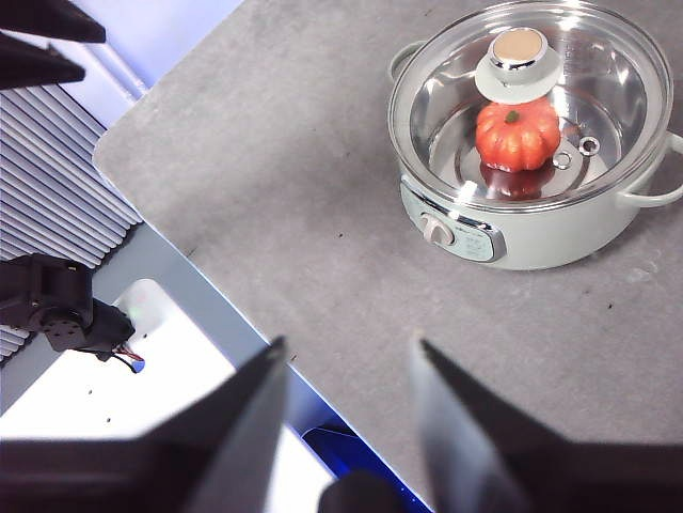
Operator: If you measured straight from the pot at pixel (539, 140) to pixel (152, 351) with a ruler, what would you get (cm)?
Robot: They're about 50.3cm apart.
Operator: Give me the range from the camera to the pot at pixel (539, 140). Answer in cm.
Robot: The pot at pixel (539, 140) sits about 44.7cm away.
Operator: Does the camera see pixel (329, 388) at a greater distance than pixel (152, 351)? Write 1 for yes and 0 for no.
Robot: 0
